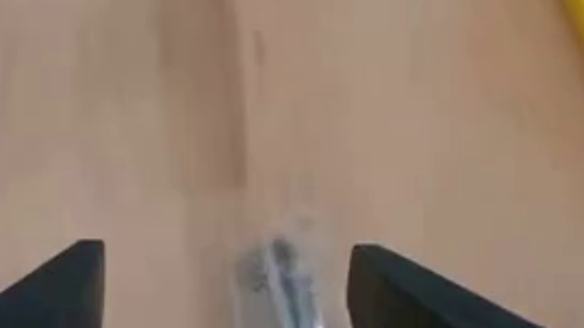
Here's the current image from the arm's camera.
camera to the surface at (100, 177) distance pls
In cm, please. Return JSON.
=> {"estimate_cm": 18}
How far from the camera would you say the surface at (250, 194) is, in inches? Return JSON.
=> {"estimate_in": 8}
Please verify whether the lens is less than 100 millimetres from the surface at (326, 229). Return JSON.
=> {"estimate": false}
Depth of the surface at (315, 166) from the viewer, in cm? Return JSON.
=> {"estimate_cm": 20}
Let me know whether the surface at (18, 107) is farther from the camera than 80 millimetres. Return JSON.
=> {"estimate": true}
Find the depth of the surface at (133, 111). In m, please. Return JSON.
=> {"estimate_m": 0.20}
